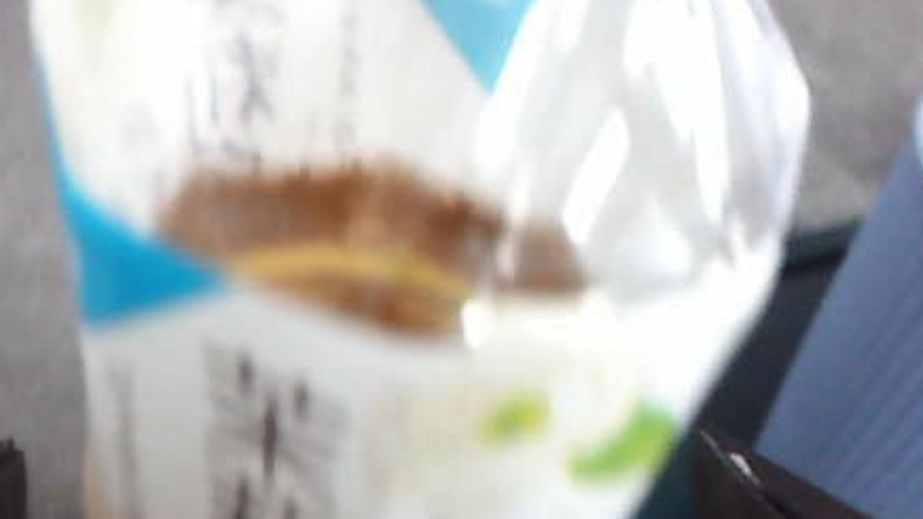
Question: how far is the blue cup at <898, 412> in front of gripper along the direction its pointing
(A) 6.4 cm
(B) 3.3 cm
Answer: A

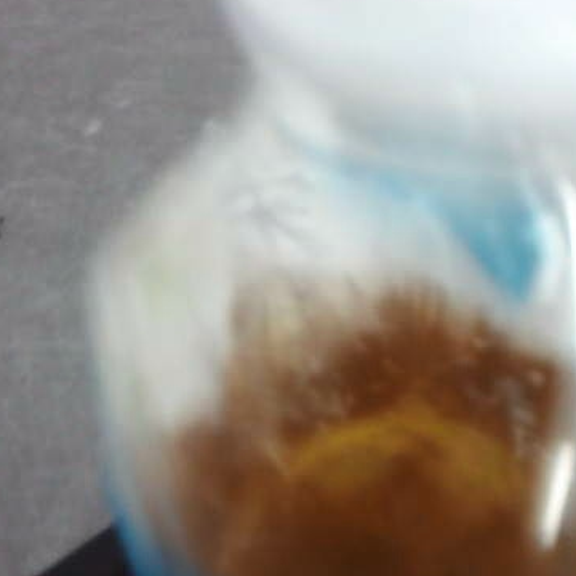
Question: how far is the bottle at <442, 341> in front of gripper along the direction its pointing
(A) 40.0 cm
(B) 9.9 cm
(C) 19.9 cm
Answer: C

